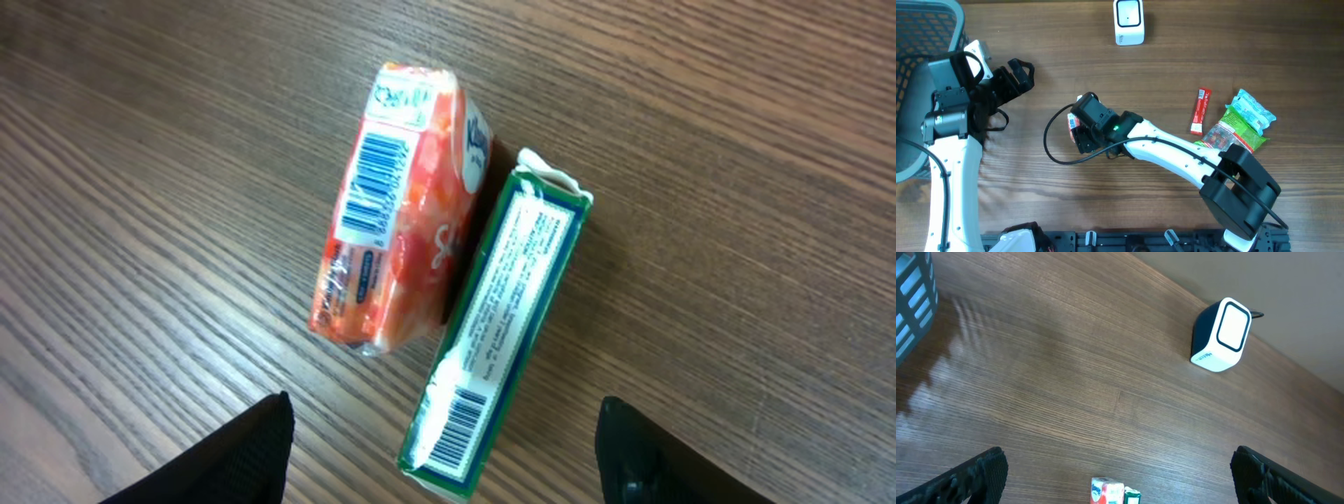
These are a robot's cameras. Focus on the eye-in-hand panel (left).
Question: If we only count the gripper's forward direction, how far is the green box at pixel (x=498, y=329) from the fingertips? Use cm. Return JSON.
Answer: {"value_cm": 3.5}

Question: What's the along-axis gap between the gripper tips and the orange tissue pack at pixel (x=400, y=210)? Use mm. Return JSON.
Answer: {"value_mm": 36}

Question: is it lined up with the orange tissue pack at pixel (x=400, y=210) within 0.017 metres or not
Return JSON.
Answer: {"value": false}

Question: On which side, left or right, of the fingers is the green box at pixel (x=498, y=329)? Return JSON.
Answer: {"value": "right"}

